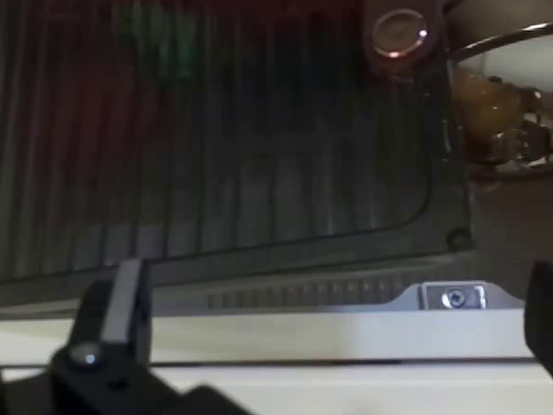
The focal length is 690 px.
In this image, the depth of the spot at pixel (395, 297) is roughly 243mm.
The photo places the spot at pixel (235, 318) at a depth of 228mm.
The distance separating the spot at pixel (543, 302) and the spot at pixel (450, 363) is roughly 68mm.
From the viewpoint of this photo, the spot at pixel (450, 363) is 224mm away.
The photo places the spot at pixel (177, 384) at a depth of 220mm.
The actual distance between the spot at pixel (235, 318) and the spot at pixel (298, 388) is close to 30mm.
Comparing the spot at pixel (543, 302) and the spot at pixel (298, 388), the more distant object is the spot at pixel (298, 388).
